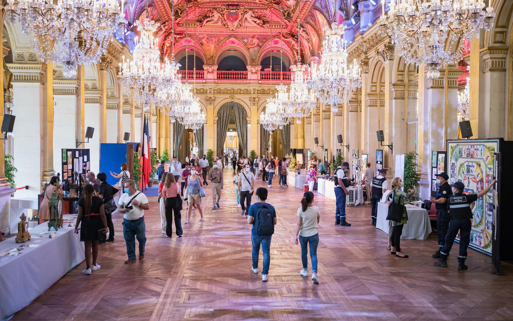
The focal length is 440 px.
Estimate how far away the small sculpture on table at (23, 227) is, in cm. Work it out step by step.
Opposite edges: (23, 212), (23, 242)
Physical size ≈ 37.1 cm
Size in pixels = 242 − 212 = 30 px
Distance = focal length × physical size ÷ size in pixels = 440 × 37.1 ÷ 30 = 544.1 cm
